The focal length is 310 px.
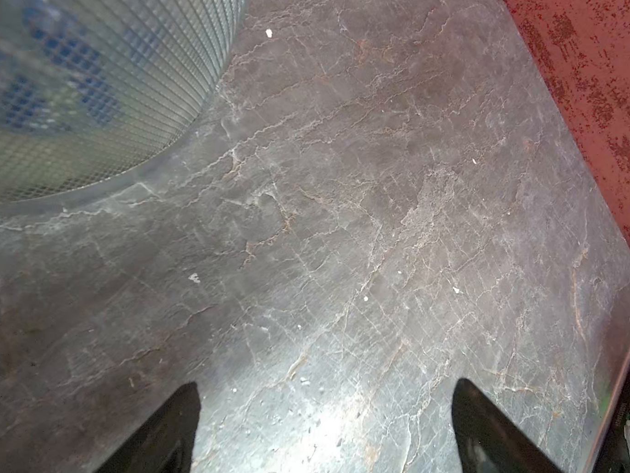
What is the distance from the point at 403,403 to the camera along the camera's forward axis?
0.213 m

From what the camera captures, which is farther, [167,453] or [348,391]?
[348,391]

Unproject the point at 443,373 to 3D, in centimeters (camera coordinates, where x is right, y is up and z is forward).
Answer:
(9.8, -9.6, 23.5)

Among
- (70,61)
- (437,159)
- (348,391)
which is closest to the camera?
(70,61)

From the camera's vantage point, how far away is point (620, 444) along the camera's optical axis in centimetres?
29.6

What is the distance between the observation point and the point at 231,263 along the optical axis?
18.3 centimetres

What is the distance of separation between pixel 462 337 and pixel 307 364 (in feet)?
0.461

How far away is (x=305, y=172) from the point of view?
0.220 m

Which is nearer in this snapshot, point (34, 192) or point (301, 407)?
point (34, 192)

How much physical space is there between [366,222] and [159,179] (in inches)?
5.54

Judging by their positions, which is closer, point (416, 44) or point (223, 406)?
point (223, 406)

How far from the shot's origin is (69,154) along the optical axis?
0.386 ft

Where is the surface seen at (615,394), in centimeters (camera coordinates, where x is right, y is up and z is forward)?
(33.1, -16.2, 33.5)

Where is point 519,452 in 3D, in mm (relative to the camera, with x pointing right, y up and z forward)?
(44, -43, 67)

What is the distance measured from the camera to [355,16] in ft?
0.947

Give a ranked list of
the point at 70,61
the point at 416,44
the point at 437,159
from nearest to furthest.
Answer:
the point at 70,61 → the point at 437,159 → the point at 416,44

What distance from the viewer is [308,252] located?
8.16 inches

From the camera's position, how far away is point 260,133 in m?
0.211

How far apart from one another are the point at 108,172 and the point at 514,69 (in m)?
0.508

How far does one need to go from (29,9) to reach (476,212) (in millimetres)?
324

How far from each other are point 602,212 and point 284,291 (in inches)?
20.14

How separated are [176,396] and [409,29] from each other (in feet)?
1.222

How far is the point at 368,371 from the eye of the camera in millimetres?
207
